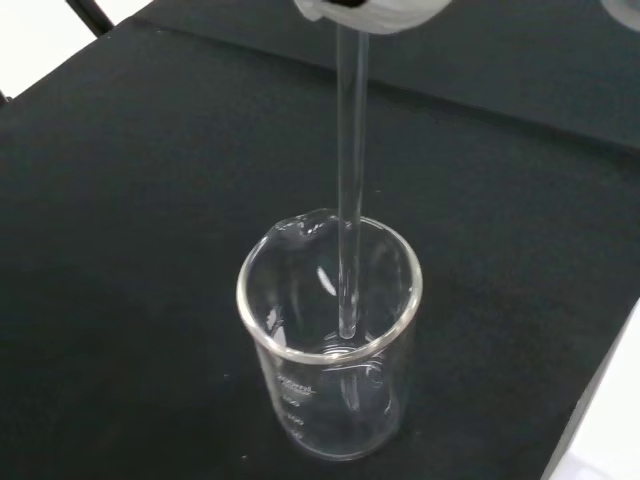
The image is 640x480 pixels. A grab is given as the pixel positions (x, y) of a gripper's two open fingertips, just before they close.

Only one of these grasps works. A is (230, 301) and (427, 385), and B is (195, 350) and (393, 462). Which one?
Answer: A

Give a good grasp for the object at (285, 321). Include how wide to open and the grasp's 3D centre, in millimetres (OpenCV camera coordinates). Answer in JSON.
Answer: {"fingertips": [[223, 331], [444, 307]], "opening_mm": 89, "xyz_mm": [4, 32, 245]}

